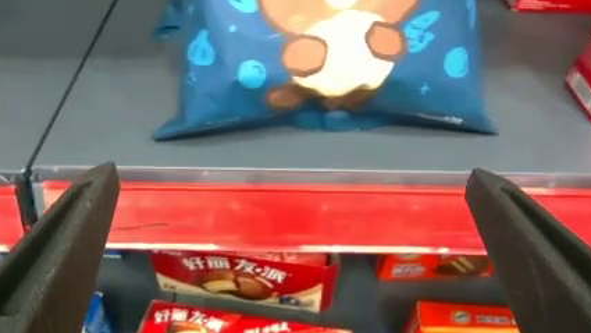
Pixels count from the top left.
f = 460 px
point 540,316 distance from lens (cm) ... 9.1
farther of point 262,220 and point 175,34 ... point 175,34
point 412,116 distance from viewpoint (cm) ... 27.2
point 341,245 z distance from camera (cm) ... 27.1
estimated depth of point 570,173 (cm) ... 26.6
